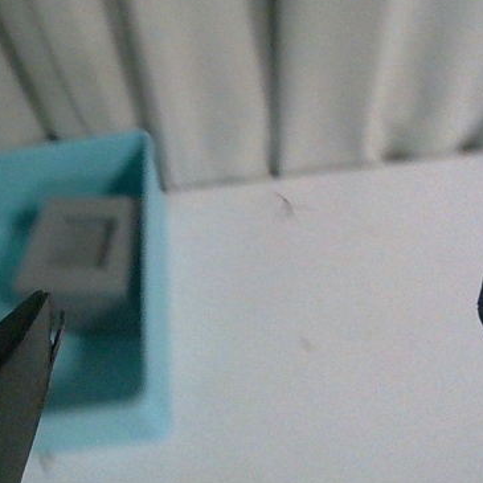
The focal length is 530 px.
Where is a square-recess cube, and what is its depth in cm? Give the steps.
Position in the image: (80, 260)
Edge pixels: (76, 199), (77, 331)
Size in the image = sqrt((77 - 76)^2 + (331 - 199)^2) = 132 px
True size: about 10.8 cm
Distance from the camera = focal length * true size / size in the image = 530 * 10.8 / 132 = 43.4 cm
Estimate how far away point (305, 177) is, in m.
0.529
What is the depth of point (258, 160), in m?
0.514
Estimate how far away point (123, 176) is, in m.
0.482
